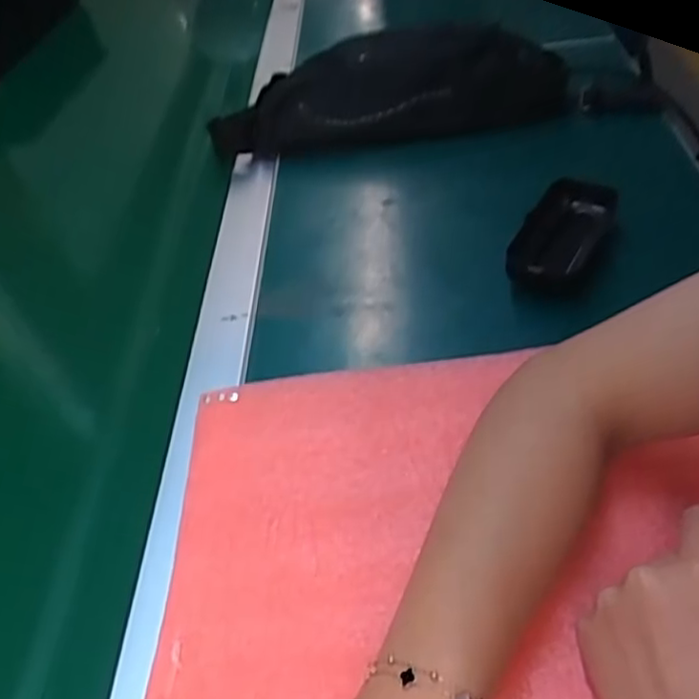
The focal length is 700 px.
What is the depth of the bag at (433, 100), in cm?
62.9
